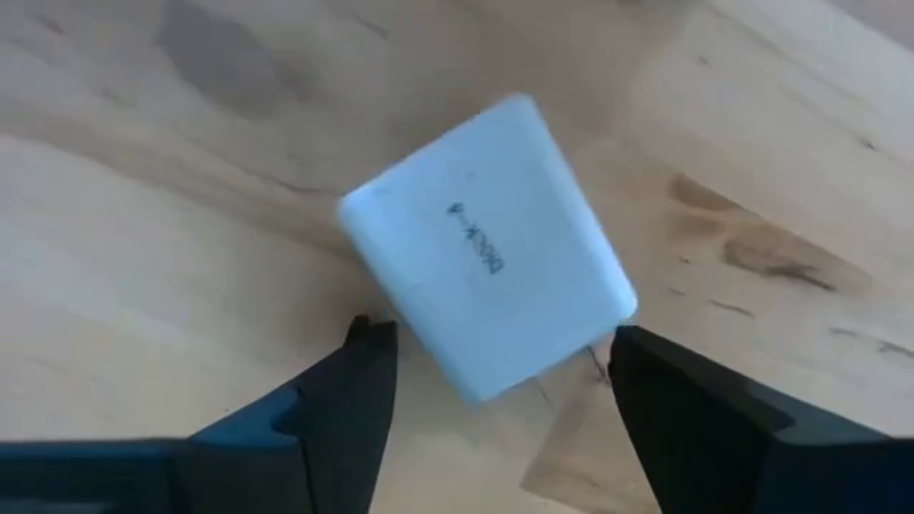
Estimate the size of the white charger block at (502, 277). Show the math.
Physical size ≈ 4.4 cm
Endpoints: (428, 146), (552, 365)
Size in pixels = √((552 - 428)² + (365 - 146)²) = 252 px
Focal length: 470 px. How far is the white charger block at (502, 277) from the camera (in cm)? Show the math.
Depth = focal length · physical size / size in pixels = 470 · 4.4 / 252 = 8.2 cm
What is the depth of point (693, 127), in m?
0.101
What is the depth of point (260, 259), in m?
0.103
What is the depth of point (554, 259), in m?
0.080
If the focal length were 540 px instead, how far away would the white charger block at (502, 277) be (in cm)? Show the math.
Depth = focal length · physical size / size in pixels = 540 · 4.4 / 252 = 9.4 cm
